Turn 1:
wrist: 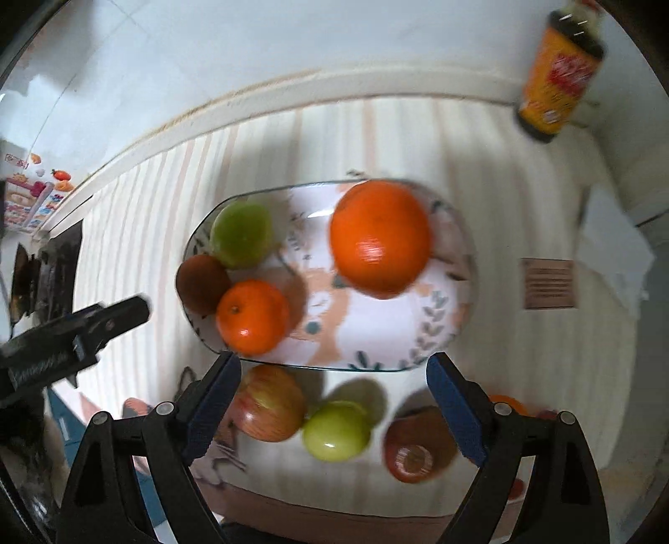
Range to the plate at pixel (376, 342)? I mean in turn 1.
20 cm.
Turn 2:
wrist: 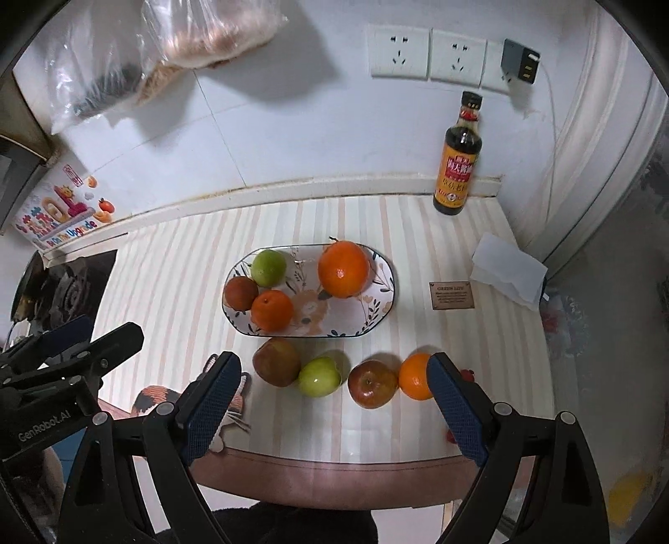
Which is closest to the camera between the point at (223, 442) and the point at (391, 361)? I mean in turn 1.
The point at (391, 361).
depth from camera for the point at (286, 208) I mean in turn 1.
23 cm.
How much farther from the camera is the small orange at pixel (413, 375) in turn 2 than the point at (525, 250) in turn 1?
10 cm.
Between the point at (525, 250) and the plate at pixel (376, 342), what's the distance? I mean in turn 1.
17 cm.
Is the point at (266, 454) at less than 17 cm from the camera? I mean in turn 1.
No.
